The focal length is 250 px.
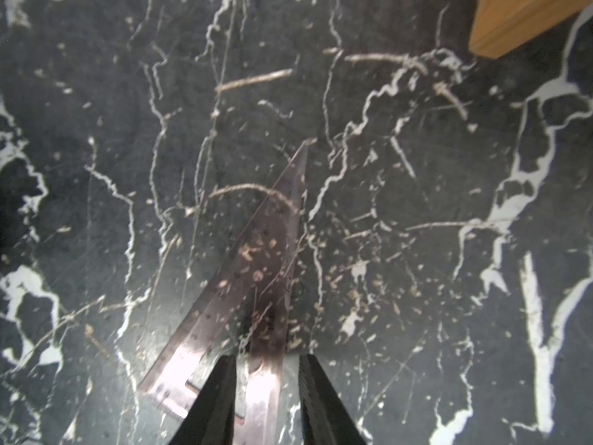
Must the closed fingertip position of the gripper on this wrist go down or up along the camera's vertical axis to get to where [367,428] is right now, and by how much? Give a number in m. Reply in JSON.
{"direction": "down", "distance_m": 0.036}

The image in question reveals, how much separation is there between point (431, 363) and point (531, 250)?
63 mm

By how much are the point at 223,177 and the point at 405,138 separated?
0.246 ft

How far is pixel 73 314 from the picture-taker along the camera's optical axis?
9.3 centimetres

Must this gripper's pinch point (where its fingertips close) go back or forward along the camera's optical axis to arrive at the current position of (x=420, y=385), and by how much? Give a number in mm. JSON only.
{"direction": "forward", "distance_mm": 25}

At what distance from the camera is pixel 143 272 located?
96 mm

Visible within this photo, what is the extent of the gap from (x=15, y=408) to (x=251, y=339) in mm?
106

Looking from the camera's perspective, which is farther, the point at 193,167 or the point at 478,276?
the point at 478,276

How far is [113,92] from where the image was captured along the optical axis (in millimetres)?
88

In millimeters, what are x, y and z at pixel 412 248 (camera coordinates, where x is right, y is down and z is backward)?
(48, 10, -112)

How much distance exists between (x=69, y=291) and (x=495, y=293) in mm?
182

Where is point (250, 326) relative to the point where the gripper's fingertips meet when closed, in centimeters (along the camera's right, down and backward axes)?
(-1.4, -1.0, -1.1)

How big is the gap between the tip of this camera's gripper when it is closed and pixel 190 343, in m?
0.041

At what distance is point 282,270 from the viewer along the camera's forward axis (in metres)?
0.104

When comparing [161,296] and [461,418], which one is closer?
[161,296]

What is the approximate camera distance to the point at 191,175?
0.095 metres

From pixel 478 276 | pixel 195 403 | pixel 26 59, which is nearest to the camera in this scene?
pixel 195 403

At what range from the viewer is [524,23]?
0.090 m

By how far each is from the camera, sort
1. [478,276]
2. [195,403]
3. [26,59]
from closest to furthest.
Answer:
[195,403]
[26,59]
[478,276]

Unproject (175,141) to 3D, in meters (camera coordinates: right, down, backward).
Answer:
(-0.048, -0.030, -0.093)

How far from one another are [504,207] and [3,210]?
0.670ft

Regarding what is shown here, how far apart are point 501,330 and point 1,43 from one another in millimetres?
229

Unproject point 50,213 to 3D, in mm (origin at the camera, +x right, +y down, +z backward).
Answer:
(-98, -3, -88)

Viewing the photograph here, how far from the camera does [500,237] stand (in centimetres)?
11.7

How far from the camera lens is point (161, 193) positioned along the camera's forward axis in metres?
0.094

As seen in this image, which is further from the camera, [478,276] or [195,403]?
[478,276]

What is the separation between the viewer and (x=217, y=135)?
0.095 meters
